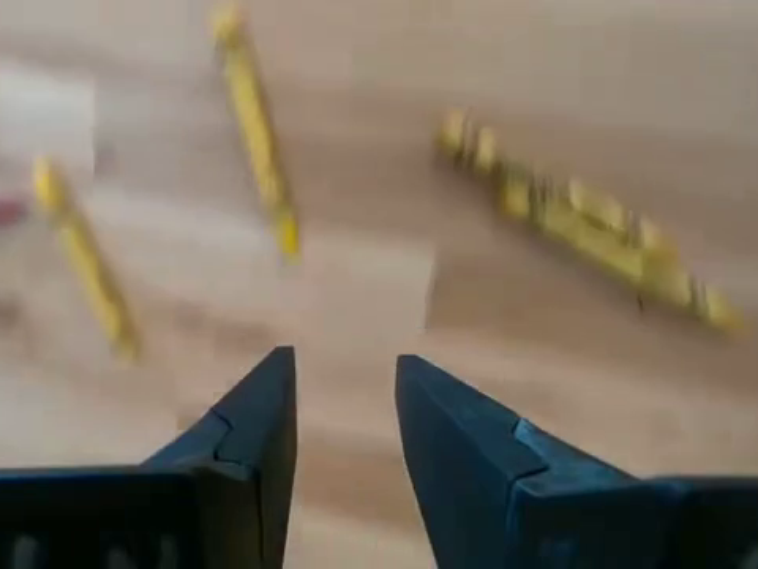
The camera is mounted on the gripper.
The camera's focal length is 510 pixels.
For someone standing behind the camera and looking the same way, is the yellow crayon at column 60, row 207 to their right or left? left
Which direction, right or left, would the yellow crayon travel in this view if relocated farther from the gripper on the same side? left
